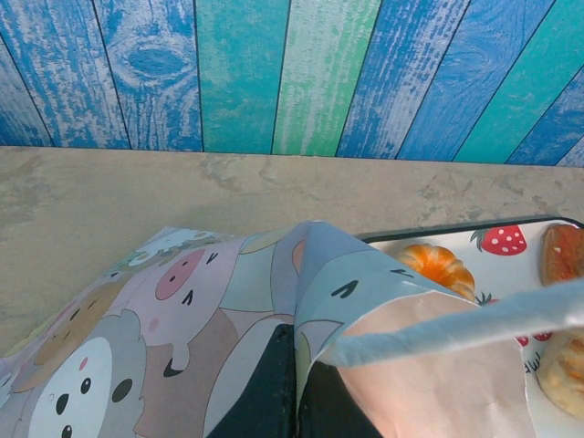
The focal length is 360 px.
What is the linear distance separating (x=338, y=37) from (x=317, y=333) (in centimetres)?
38.5

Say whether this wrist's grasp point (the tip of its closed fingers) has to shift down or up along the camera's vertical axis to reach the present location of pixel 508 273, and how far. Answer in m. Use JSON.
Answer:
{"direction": "down", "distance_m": 0.031}

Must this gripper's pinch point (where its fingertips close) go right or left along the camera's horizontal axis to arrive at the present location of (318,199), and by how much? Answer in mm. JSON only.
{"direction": "right", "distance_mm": 31}

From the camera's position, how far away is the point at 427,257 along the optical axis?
1.194 feet

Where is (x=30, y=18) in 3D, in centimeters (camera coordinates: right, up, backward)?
(-25.7, 19.6, -34.5)

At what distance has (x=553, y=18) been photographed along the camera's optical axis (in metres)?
0.395

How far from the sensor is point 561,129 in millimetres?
525

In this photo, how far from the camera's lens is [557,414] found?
33.3cm

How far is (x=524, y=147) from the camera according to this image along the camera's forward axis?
549 millimetres

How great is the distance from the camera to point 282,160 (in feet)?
1.592

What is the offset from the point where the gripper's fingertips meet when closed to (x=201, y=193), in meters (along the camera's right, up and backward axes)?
(-0.113, 0.064, -0.337)

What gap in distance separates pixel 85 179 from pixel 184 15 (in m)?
0.219

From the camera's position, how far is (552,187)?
0.533 metres

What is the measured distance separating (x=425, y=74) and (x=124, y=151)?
0.391 m

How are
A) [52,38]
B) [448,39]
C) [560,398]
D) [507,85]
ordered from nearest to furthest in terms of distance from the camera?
[560,398]
[52,38]
[448,39]
[507,85]

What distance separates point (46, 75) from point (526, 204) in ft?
2.073

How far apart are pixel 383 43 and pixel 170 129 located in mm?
282

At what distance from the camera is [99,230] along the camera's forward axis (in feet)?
1.255

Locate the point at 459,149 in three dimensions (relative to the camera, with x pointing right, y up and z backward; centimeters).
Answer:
(25.2, 10.7, -53.9)

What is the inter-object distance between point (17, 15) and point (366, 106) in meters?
0.385

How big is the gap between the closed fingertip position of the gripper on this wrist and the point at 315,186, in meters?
0.378

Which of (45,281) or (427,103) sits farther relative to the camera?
(427,103)

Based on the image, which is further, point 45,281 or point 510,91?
point 510,91

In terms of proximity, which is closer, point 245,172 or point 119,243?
point 119,243

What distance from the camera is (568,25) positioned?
1.323ft

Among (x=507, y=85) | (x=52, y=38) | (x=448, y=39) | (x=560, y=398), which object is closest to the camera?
(x=560, y=398)

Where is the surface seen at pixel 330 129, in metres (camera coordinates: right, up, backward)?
(0.051, 0.123, -0.487)
